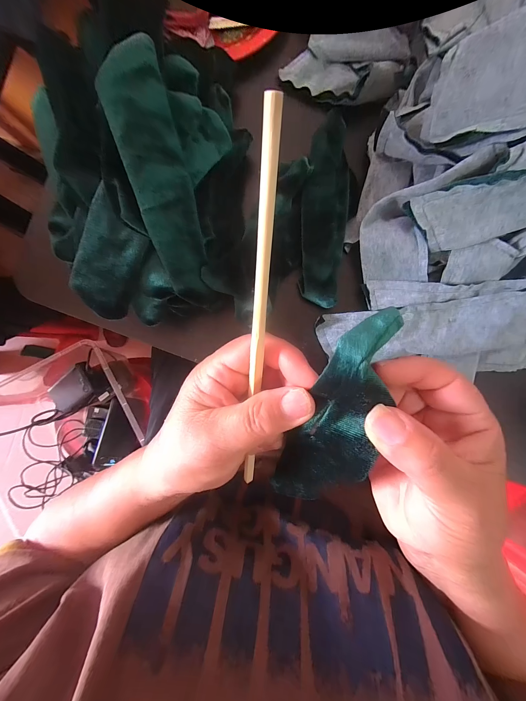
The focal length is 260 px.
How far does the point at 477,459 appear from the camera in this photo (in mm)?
130

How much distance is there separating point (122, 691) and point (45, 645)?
59 millimetres

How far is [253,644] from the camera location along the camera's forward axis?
15.2 centimetres

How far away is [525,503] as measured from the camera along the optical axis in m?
1.039

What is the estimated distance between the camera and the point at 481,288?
0.232 m

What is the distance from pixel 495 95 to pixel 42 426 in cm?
86.9

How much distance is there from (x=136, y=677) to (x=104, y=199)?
0.930 ft

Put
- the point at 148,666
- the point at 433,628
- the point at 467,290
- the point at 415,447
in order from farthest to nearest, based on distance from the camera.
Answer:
the point at 467,290, the point at 433,628, the point at 148,666, the point at 415,447

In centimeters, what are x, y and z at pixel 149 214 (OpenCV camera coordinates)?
(-8.0, -9.6, 18.1)

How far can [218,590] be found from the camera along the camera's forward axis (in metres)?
0.165

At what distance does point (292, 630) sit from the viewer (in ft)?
0.527

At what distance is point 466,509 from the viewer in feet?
0.370

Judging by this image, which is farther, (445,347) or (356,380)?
(445,347)

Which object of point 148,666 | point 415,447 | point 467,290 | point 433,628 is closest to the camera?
point 415,447

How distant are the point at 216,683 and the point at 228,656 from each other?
0.036 feet

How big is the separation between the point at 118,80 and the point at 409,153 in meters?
0.215

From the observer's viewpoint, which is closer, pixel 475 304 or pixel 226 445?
pixel 226 445

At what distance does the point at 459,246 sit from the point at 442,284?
1.27 inches

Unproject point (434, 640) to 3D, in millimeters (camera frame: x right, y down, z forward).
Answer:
(103, 174, 154)

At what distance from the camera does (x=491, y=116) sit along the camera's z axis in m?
0.164

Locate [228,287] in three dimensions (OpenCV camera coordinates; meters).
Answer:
(-0.029, -0.053, 0.215)

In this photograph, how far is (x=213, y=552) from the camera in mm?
181
